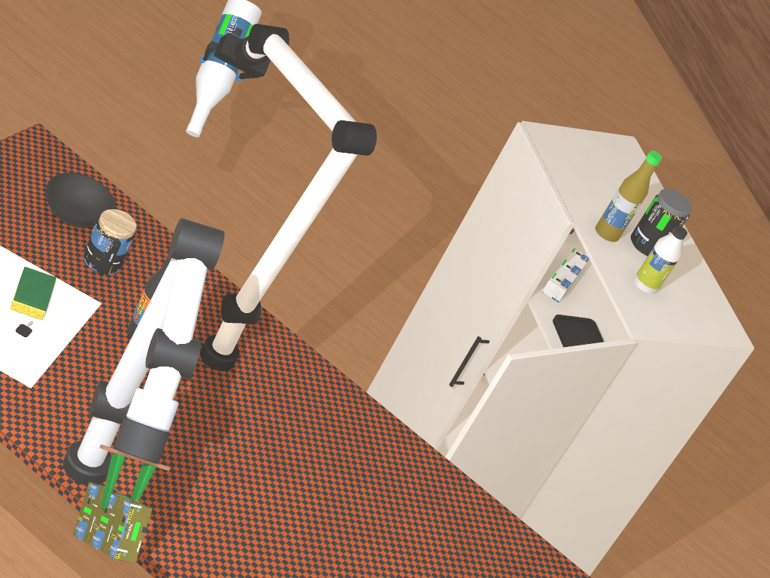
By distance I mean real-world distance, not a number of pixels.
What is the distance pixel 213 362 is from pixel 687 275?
3.688 ft

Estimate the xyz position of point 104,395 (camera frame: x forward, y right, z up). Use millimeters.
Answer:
(3387, -496, -188)

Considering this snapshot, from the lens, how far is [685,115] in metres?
6.853

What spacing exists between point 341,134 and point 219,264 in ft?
6.120

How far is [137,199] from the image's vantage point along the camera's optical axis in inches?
208.01

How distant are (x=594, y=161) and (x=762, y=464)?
4.765 ft

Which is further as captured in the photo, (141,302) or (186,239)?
(141,302)

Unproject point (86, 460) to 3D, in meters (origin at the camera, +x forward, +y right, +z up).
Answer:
(3.484, -0.543, -0.312)

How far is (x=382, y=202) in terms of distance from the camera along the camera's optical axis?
5.730m

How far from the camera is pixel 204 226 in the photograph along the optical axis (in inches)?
121.02

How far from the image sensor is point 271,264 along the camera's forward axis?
3666 mm

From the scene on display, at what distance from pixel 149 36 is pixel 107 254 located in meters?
2.109

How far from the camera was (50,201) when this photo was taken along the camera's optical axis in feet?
13.011

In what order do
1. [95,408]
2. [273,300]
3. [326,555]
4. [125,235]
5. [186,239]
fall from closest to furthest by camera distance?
[186,239] < [95,408] < [326,555] < [125,235] < [273,300]

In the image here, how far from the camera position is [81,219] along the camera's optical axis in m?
3.958

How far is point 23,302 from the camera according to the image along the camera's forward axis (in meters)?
3.739

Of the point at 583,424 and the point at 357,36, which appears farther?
the point at 357,36

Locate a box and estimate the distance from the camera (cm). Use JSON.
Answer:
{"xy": [112, 524], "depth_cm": 302.8}

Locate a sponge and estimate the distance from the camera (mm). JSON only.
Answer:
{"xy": [33, 293], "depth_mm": 3764}
